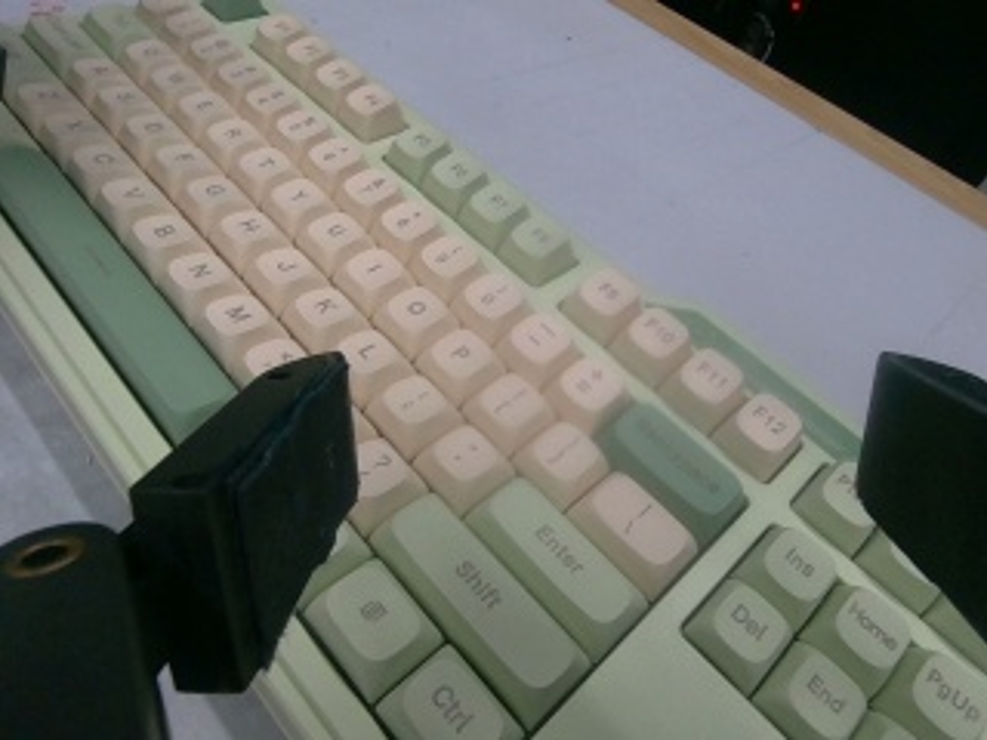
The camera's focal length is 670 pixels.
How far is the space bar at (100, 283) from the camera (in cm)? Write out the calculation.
Actual size ≈ 1.7 cm
Edge pixels: (72, 305), (131, 261)
Size in pixels = √((131 - 72)² + (305 - 261)²) = 74 px
Depth = focal length · actual size / size in pixels = 670 · 1.7 / 74 = 15.4 cm
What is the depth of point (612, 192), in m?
0.299
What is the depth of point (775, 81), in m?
0.472
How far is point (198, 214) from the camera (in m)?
0.190
